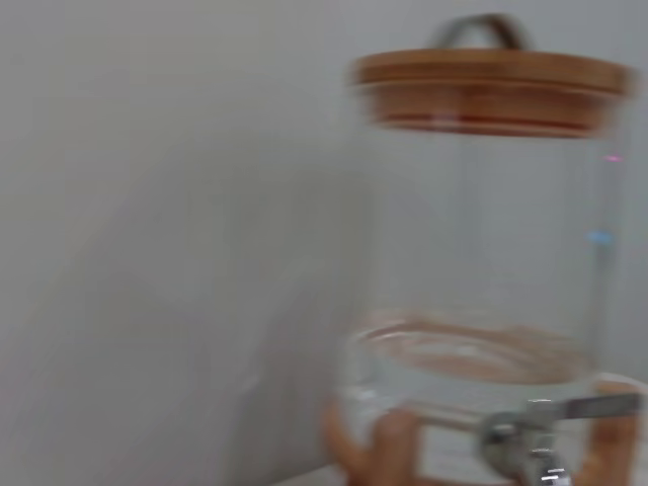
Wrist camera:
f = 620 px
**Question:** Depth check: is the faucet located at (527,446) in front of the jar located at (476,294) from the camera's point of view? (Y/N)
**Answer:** Y.

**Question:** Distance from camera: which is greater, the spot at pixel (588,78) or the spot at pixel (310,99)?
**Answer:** The spot at pixel (310,99).

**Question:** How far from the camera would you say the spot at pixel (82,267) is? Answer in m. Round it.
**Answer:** About 0.37 meters.

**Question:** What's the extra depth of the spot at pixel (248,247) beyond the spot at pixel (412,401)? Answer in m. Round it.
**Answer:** About 0.11 meters.

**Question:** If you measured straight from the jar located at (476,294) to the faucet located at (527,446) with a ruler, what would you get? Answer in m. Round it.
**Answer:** About 0.09 meters.

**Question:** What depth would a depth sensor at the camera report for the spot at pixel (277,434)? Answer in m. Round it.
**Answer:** About 0.49 meters.

